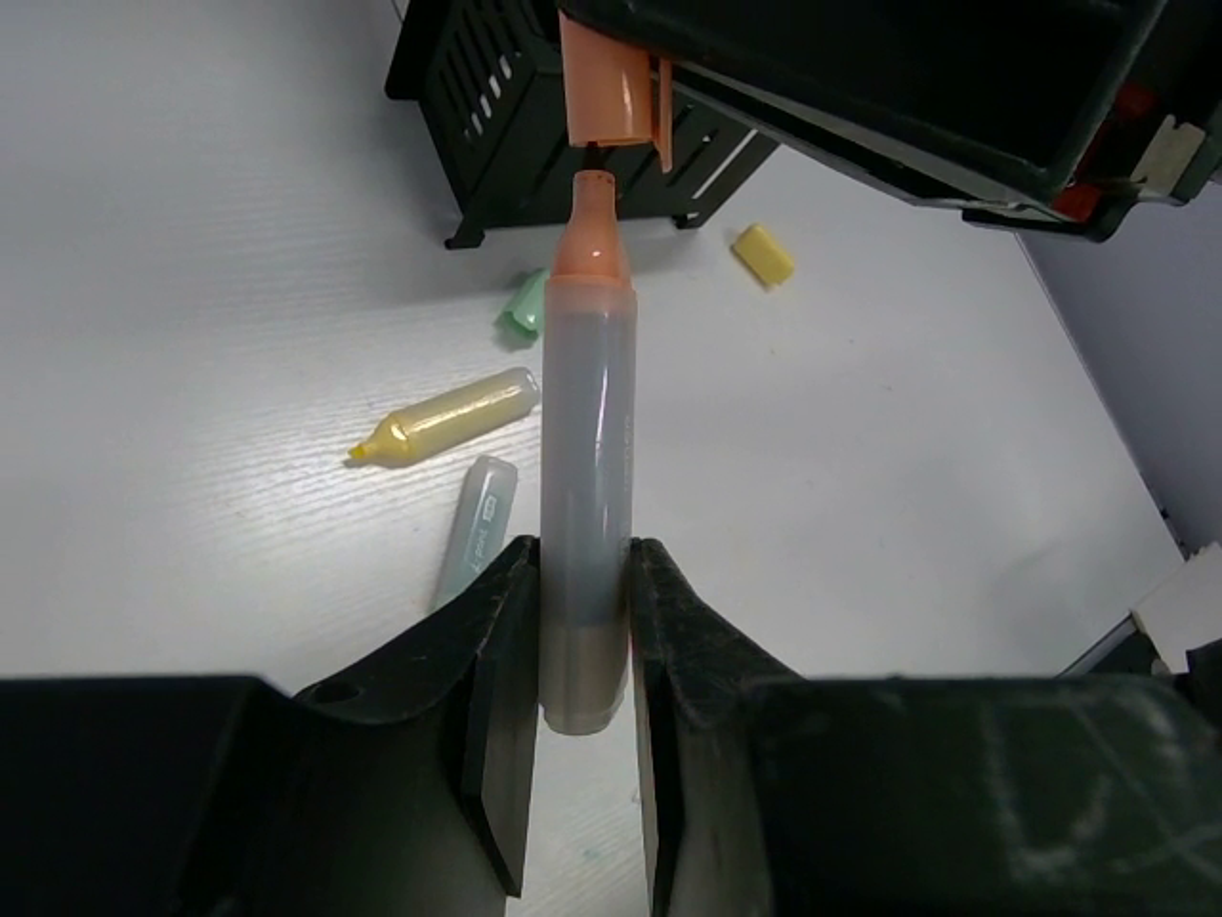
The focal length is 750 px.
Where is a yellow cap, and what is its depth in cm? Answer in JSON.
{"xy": [764, 251], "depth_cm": 50.6}
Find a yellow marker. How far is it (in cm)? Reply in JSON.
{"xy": [449, 417], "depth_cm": 35.9}
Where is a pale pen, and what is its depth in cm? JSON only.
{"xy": [478, 526], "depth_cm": 34.9}
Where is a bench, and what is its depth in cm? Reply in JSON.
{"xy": [231, 287], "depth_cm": 33.9}
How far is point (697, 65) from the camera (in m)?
0.115
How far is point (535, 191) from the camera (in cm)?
38.4
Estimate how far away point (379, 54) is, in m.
0.424
